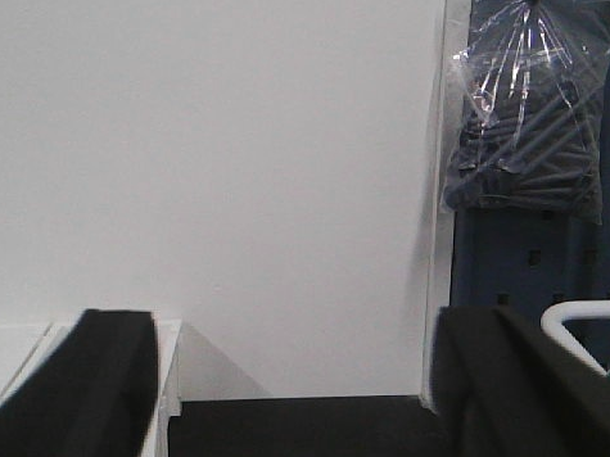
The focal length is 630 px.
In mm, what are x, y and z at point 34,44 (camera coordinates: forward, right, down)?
(698, -303, -206)

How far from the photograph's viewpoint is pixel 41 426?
0.083 meters

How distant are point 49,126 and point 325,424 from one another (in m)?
0.483

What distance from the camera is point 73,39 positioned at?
2.297 feet

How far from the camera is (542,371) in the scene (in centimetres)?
9.4

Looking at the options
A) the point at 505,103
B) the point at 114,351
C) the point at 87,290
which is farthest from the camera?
the point at 87,290

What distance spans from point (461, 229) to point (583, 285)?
0.172 metres

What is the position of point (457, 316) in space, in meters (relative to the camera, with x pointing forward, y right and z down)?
(0.111, 0.026, 0.015)

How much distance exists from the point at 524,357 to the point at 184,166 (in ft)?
2.247

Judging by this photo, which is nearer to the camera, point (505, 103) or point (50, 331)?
point (505, 103)

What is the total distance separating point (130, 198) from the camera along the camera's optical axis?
0.761 metres

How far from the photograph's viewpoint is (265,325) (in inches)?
32.51

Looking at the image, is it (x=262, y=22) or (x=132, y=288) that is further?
(x=132, y=288)

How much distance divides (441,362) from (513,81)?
0.641 meters

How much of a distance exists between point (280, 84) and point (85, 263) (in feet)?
1.062

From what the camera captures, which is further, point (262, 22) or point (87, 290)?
point (87, 290)

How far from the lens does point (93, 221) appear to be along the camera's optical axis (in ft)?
2.513

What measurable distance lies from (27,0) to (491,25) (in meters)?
0.512

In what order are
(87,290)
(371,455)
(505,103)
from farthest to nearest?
1. (87,290)
2. (371,455)
3. (505,103)

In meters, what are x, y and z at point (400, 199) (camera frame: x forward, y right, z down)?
(0.788, 0.118, -0.036)

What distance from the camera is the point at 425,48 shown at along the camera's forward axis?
2.409 feet

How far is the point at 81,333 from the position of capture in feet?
0.345

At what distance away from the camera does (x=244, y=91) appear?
2.405 ft
